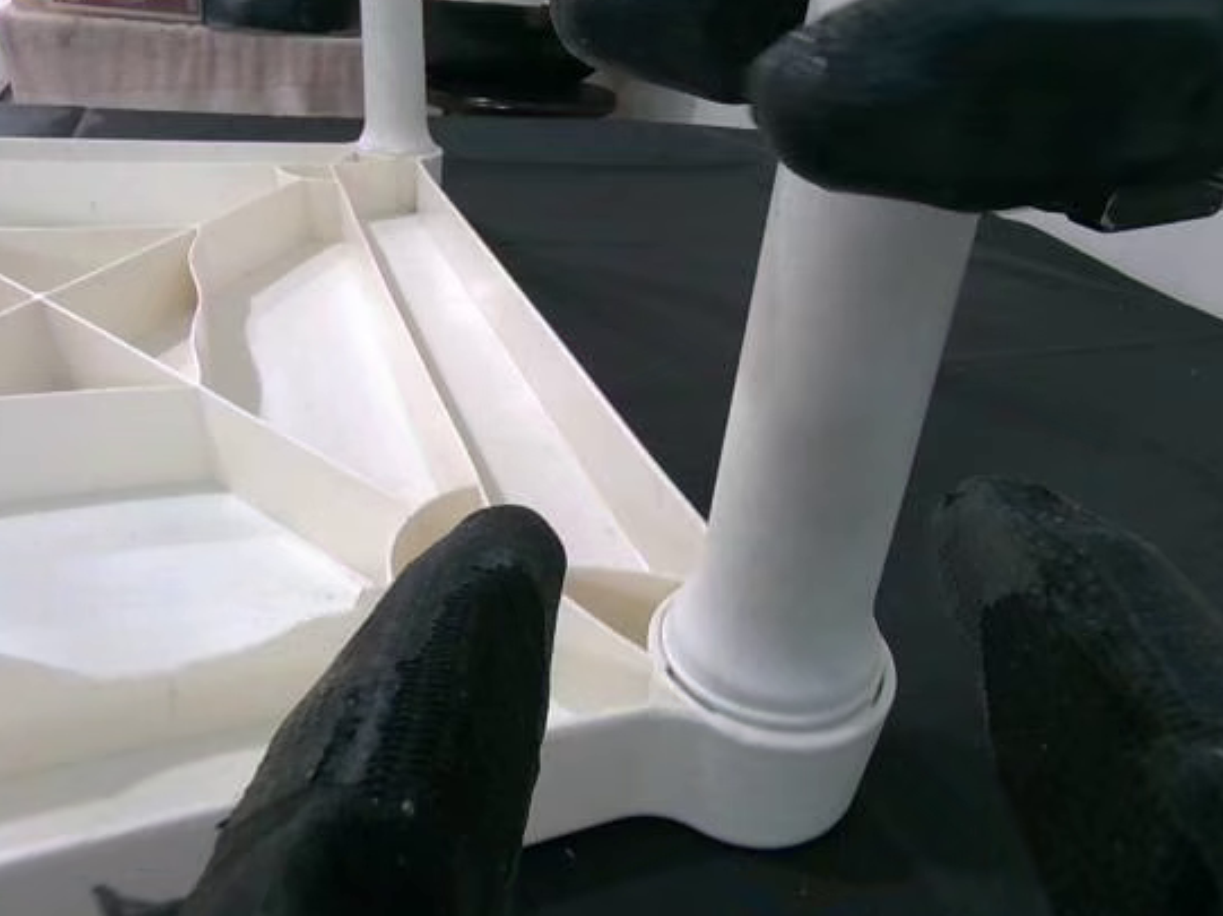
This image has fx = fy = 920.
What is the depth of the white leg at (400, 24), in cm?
54.6
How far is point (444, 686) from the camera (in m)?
0.069
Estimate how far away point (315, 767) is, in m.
0.061
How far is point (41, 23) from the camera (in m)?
1.115
